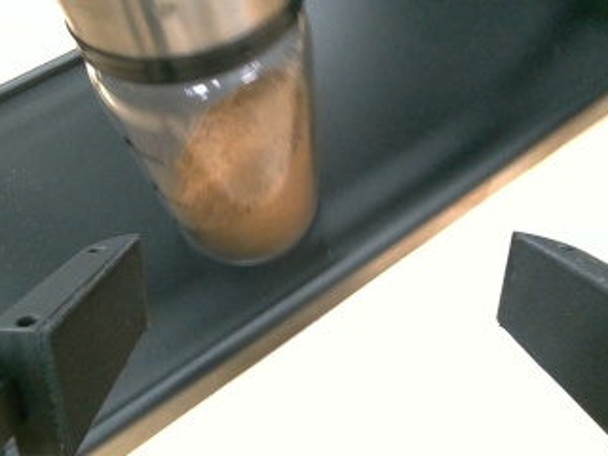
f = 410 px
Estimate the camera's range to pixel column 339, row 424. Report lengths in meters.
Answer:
About 0.12m
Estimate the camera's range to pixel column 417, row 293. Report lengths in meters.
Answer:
About 0.14m
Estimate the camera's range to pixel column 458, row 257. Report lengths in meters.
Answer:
About 0.14m
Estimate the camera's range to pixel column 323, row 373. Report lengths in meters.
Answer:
About 0.13m
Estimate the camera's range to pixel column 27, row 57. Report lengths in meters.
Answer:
About 0.25m
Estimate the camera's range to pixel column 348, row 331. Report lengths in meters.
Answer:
About 0.13m
